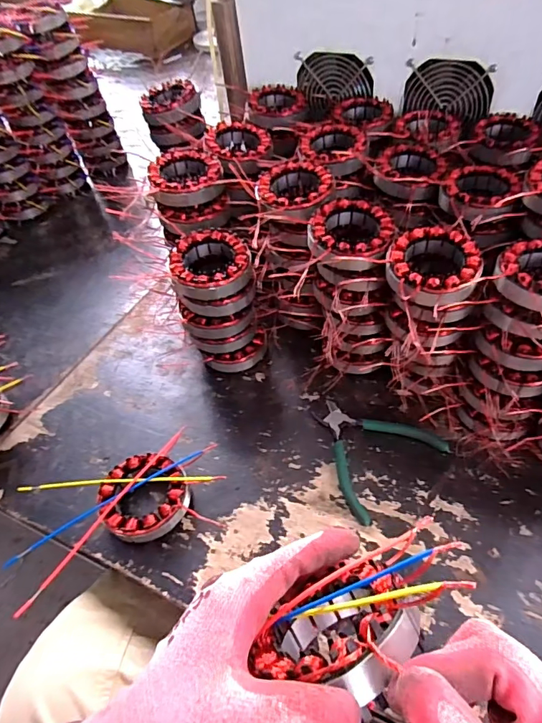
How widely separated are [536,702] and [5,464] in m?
0.536

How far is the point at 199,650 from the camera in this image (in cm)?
20.7

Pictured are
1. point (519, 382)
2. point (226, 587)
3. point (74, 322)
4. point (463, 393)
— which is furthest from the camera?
point (74, 322)

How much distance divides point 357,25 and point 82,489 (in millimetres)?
658

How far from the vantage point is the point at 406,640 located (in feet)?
0.622

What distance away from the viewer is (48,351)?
639 mm

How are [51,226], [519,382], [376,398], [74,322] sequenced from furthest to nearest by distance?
[51,226], [74,322], [376,398], [519,382]

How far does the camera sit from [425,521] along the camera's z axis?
43.1 centimetres

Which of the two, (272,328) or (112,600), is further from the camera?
(272,328)

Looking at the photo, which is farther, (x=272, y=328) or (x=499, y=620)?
(x=272, y=328)

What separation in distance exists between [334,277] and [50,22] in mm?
679

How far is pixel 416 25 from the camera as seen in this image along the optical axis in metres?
0.565

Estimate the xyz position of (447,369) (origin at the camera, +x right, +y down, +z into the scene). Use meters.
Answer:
(0.200, 0.011, 0.493)

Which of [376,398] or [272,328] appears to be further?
[272,328]

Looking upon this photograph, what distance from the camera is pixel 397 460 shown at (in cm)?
48.0

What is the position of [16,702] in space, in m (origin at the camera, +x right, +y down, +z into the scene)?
(-0.199, 0.270, 0.354)

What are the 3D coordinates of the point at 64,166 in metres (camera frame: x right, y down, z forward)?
(-0.373, -0.354, 0.875)

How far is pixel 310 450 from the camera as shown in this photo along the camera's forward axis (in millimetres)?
500

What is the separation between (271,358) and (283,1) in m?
0.469

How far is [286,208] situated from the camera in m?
0.487

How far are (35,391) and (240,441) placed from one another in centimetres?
27.2

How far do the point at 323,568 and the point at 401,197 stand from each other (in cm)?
43.4

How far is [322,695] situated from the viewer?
0.170 metres
